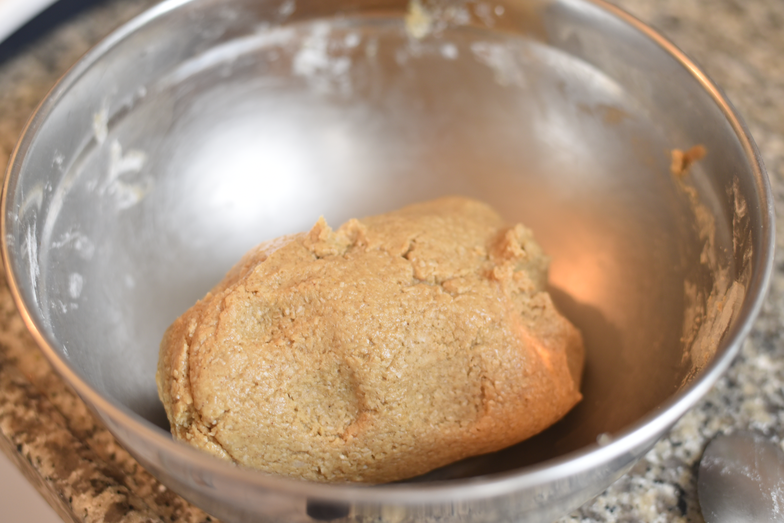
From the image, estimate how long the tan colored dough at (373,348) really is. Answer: 135 mm
